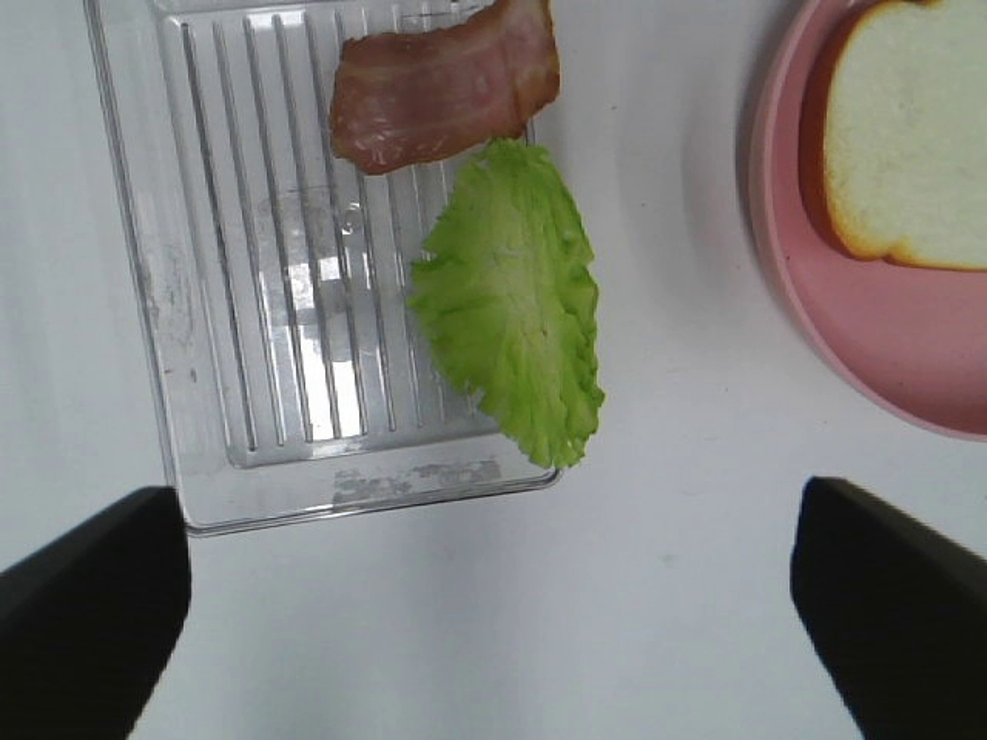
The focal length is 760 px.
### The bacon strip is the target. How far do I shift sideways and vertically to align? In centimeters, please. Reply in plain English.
Move the gripper 2.4cm to the left and 5.5cm up.

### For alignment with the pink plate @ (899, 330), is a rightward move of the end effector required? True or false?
True

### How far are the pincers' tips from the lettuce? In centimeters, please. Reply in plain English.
Approximately 16.6cm.

